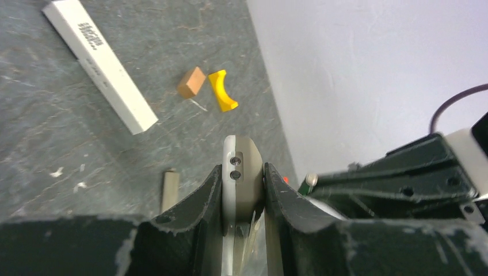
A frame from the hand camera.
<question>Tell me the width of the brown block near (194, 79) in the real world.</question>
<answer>For the brown block near (194, 79), the width is 3.0 cm.</answer>
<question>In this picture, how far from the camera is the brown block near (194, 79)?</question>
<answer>The distance between the lens and the brown block near (194, 79) is 39.5 cm.</answer>
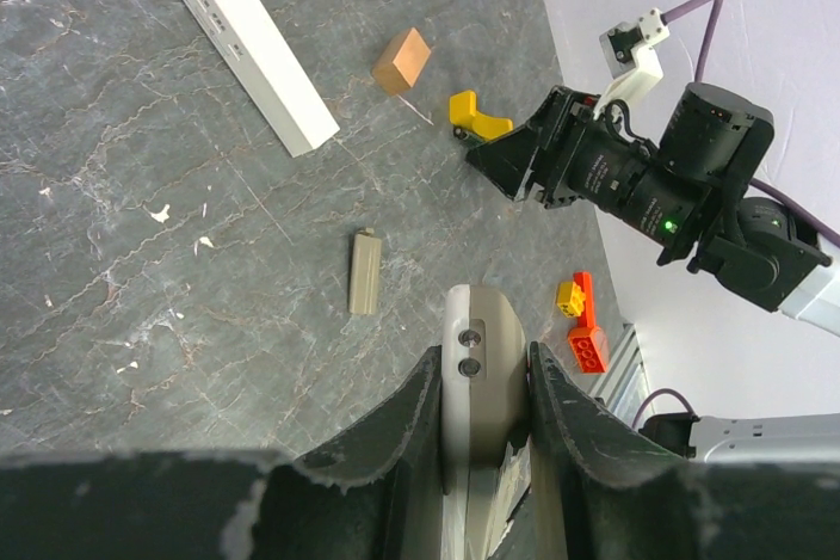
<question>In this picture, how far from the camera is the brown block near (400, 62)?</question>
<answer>The distance between the lens and the brown block near (400, 62) is 39.3 cm.</answer>
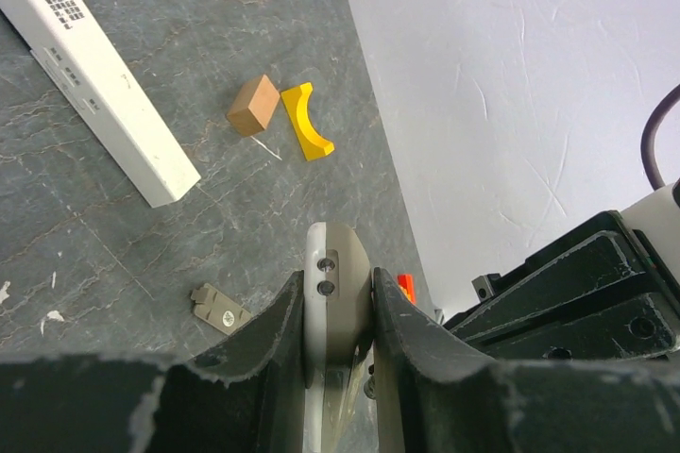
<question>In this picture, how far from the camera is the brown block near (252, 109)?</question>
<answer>The distance between the lens and the brown block near (252, 109) is 32.6 cm.</answer>
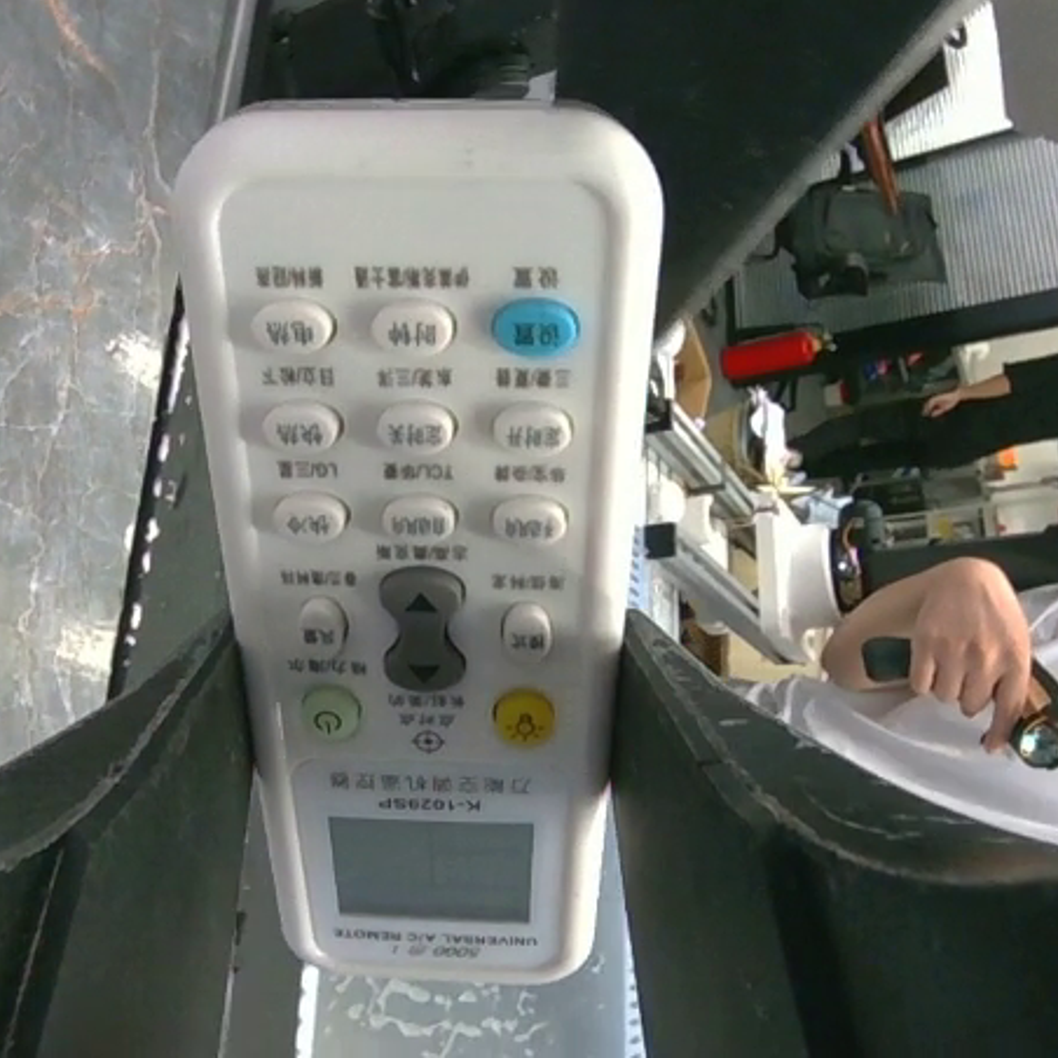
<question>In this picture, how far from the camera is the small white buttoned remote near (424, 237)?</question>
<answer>The distance between the lens and the small white buttoned remote near (424, 237) is 9.9 cm.</answer>
